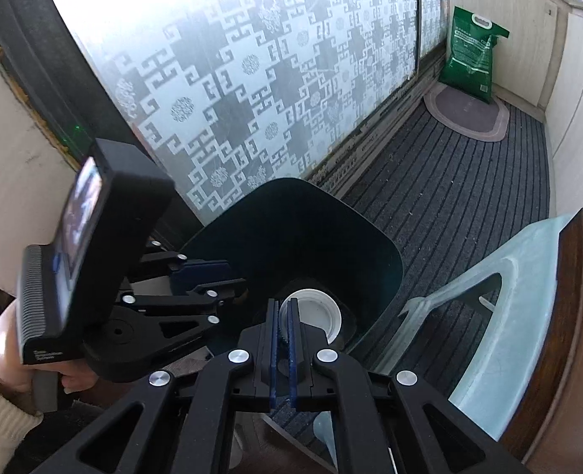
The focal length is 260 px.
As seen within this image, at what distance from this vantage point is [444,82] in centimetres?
88.8

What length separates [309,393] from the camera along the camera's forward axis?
68 mm

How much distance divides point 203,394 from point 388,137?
0.813 metres

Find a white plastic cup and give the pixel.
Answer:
(316, 312)

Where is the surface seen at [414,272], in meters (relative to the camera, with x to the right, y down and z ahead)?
(0.277, 0.078, 0.527)

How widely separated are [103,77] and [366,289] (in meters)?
0.432

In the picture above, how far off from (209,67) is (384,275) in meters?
0.320

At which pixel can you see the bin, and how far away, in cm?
(316,224), 36.9 cm

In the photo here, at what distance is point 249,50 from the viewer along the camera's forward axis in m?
0.257

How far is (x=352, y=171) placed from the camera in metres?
0.635

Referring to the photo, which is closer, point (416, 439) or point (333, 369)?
point (416, 439)

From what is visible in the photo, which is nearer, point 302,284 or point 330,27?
point 330,27

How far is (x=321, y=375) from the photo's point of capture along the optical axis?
0.076 m

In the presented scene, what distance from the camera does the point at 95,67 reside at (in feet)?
0.456

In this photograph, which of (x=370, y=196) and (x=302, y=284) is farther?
(x=370, y=196)

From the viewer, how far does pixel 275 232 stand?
15.77 inches

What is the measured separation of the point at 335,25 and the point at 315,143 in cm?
24.2

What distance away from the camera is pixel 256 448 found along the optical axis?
0.394m

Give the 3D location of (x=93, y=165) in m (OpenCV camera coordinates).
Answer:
(-0.095, -0.035, 0.094)
